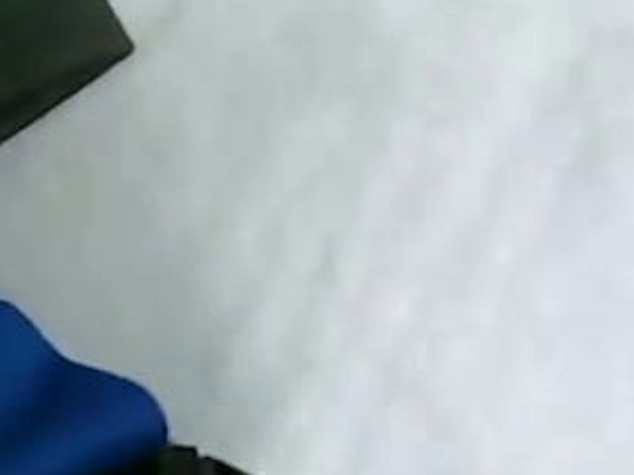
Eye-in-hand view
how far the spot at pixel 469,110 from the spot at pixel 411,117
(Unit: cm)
0.7
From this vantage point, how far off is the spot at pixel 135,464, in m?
0.116
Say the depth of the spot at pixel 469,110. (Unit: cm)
12.5
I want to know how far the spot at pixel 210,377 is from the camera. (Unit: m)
0.127
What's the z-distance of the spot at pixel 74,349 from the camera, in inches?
4.9
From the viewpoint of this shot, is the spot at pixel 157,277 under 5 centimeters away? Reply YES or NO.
NO.
